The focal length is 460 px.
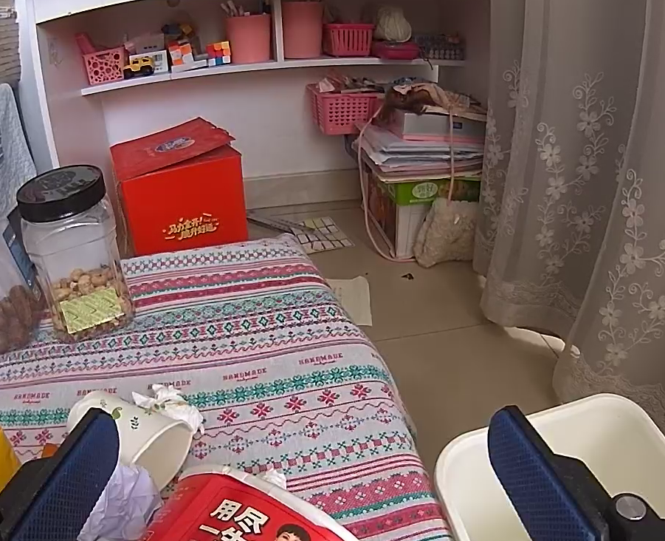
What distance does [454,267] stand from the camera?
1036 millimetres

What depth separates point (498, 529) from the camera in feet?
1.42

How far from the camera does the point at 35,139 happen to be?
3.339 feet

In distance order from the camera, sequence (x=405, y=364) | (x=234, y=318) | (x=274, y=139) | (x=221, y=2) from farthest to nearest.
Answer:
(x=274, y=139), (x=221, y=2), (x=405, y=364), (x=234, y=318)

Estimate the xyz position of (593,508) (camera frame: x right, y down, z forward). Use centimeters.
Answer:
(4.8, 4.2, 6.4)

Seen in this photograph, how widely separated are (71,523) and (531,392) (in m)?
0.76

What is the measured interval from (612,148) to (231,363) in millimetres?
609

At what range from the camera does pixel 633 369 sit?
20.61 inches

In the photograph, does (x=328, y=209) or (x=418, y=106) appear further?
(x=328, y=209)

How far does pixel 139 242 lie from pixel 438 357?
63.8 centimetres

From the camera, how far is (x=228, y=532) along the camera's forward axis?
0.19m

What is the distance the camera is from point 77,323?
423 mm

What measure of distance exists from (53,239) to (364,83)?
99.6 centimetres

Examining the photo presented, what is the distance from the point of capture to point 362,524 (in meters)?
0.27

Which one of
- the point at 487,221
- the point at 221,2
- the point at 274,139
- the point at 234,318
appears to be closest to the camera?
the point at 234,318

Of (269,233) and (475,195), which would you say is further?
(269,233)

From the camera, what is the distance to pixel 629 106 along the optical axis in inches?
20.55

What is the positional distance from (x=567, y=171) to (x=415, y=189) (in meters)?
0.39

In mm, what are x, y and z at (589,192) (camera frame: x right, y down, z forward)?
(410, -126, 635)

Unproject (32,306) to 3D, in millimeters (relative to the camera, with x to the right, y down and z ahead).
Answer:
(-337, 38, 432)

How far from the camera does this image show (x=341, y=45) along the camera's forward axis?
1.02 metres

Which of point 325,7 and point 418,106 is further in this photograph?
point 325,7

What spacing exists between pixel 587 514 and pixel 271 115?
127.6 cm
